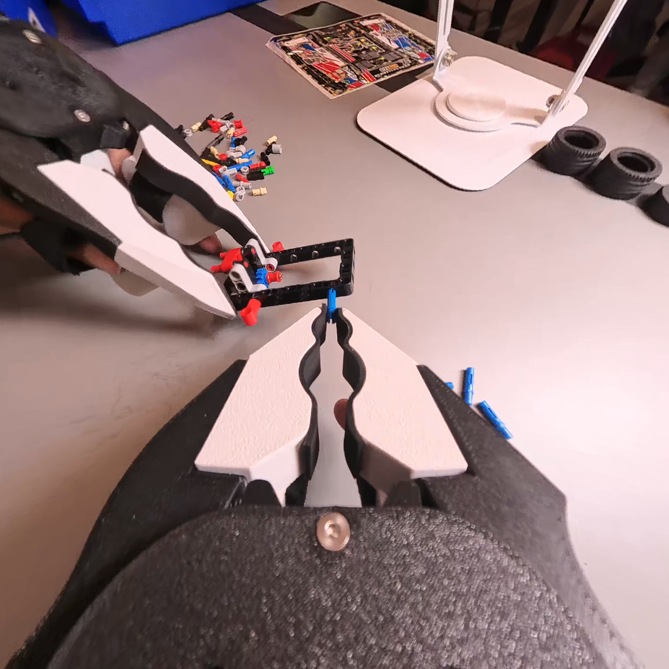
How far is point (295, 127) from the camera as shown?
0.301 m

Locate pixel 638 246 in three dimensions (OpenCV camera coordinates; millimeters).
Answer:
(247, -71, 228)

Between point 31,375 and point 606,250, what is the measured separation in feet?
1.400

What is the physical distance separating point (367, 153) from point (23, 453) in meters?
0.348

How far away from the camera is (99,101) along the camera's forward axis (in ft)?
0.479

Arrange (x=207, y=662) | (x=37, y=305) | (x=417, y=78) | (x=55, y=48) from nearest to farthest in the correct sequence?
(x=207, y=662), (x=55, y=48), (x=37, y=305), (x=417, y=78)

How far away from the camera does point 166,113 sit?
1.025 ft

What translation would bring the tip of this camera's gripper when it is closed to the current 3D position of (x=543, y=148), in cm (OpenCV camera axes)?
(21.0, -17.2, 12.9)

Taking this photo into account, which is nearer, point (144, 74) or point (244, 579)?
point (244, 579)

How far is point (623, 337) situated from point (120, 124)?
1.117ft

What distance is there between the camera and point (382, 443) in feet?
0.226

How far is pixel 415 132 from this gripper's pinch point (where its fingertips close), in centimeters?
25.4

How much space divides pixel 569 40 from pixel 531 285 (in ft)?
6.736

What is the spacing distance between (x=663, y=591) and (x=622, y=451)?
6.2cm

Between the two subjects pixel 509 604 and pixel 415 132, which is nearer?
pixel 509 604

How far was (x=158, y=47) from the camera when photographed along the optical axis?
1.246 ft

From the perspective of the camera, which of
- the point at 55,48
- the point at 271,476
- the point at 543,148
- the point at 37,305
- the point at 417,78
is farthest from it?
the point at 417,78

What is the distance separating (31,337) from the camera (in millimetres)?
192

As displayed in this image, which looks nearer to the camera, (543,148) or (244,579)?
(244,579)

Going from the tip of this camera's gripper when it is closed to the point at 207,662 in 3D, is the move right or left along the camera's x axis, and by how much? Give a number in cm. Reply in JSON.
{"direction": "left", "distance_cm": 1.7}

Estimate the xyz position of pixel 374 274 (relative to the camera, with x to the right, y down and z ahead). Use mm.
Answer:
(31, -47, 216)

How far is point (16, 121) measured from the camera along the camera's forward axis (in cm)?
11.7

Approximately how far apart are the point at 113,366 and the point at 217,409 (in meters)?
0.154

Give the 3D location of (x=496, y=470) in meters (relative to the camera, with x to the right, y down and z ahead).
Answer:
(0.037, 0.031, 0.063)

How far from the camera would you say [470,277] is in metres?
0.215

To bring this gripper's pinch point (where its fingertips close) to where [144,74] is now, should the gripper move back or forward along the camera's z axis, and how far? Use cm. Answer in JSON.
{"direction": "forward", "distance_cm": 19.6}

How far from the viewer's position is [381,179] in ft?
0.866
